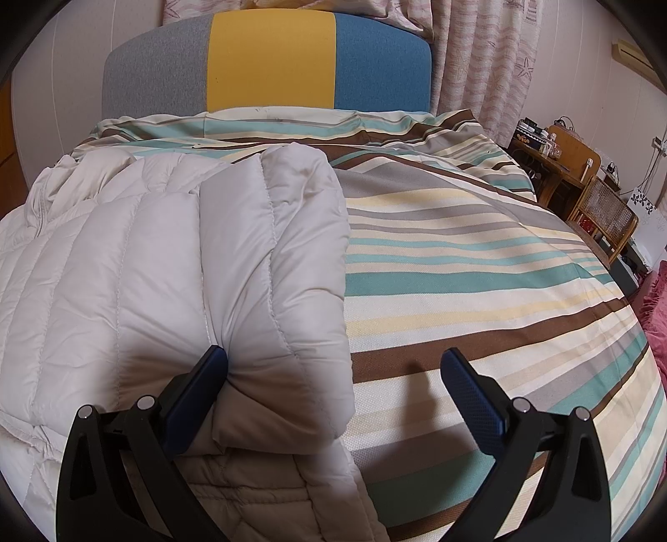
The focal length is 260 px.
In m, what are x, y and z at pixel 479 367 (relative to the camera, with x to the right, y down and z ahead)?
(0.079, 0.048, 0.118)

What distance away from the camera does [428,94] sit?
70.7 cm

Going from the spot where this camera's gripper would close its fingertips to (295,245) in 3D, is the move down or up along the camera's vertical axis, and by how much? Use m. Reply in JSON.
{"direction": "up", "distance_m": 0.052}

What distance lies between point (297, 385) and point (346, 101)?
2.677ft

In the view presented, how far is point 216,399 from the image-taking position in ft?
0.309

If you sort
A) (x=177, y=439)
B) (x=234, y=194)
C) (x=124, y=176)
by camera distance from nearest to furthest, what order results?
(x=177, y=439) → (x=234, y=194) → (x=124, y=176)

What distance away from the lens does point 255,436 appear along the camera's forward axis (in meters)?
0.084

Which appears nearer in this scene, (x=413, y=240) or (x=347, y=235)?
(x=347, y=235)

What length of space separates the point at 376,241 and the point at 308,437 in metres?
0.130

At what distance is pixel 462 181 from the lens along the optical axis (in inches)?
9.60

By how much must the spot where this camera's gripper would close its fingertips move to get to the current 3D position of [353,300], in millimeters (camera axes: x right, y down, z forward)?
(10, -25, 9)

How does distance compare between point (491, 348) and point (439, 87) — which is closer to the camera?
point (491, 348)

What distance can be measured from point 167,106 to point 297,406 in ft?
2.722

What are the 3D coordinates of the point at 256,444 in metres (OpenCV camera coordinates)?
(-0.031, 0.066, 0.084)

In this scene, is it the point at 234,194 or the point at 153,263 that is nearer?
the point at 153,263

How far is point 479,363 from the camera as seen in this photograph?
0.119 meters

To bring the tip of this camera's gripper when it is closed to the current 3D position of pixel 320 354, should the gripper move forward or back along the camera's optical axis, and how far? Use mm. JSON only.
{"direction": "back", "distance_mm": 31}

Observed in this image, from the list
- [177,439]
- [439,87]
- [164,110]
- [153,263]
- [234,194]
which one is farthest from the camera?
[439,87]

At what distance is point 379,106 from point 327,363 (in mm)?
855

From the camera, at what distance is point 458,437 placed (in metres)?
0.092

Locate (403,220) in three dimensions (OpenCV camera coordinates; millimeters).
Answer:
(55, -46, 192)

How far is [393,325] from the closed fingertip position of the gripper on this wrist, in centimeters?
3.3

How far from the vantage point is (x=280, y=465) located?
8.7 cm

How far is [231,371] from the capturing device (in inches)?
4.05

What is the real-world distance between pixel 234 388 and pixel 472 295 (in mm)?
150

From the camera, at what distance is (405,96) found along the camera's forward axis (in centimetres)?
69.1

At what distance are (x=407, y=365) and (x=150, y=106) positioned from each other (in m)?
0.871
